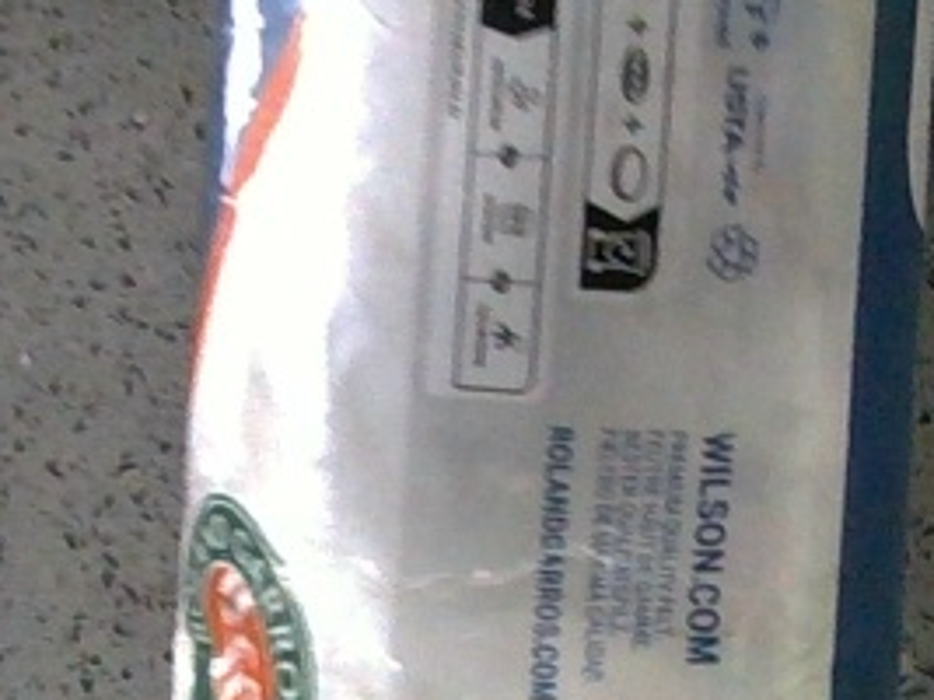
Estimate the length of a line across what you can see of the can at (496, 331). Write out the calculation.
Real span ≈ 6.4 cm
Endpoints: (199, 318), (912, 351)
Span in the image = √((912 − 199)² + (351 − 318)²) = 714 px
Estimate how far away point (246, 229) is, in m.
0.125
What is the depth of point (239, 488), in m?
0.126
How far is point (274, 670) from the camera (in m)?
0.123
